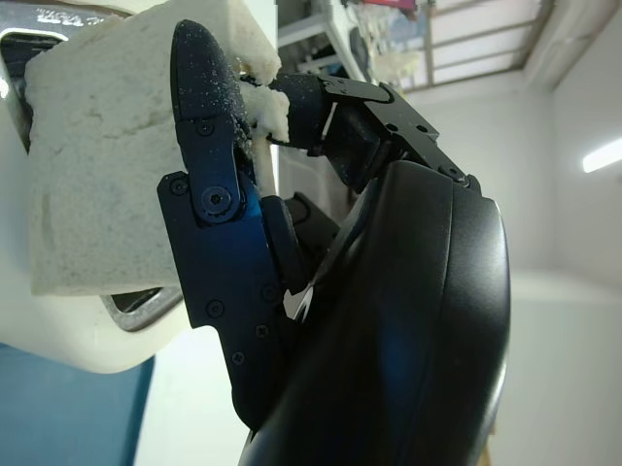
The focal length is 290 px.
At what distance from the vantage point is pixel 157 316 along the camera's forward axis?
16.1cm

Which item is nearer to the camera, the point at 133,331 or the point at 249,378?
the point at 249,378

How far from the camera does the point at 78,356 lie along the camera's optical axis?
0.13 metres

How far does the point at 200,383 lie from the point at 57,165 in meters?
0.37

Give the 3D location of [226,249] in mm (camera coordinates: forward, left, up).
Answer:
(69, 17, -5)

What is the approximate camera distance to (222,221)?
0.224ft

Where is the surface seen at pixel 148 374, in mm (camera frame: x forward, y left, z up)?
(325, 171, -164)

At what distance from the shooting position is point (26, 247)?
109 millimetres

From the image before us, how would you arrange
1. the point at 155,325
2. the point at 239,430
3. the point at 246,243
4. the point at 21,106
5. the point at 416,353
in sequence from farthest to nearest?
the point at 239,430 → the point at 155,325 → the point at 21,106 → the point at 246,243 → the point at 416,353

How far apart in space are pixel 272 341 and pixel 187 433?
406 millimetres

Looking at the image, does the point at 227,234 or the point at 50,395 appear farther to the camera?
the point at 50,395

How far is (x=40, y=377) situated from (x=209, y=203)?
0.29 m

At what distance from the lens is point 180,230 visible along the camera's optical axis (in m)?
0.07

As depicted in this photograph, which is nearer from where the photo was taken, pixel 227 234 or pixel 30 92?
pixel 227 234

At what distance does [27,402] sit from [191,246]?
289mm

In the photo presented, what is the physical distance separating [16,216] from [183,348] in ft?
1.01

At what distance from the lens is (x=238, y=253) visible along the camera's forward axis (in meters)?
0.07

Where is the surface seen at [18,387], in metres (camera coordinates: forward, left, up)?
(0.224, 0.225, -0.128)

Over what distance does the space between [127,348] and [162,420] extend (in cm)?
26.5

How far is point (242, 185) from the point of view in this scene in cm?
7.2

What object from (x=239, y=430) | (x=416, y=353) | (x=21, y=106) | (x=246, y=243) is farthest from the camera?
(x=239, y=430)

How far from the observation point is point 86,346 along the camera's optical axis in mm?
127

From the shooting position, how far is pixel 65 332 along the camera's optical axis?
0.12 metres
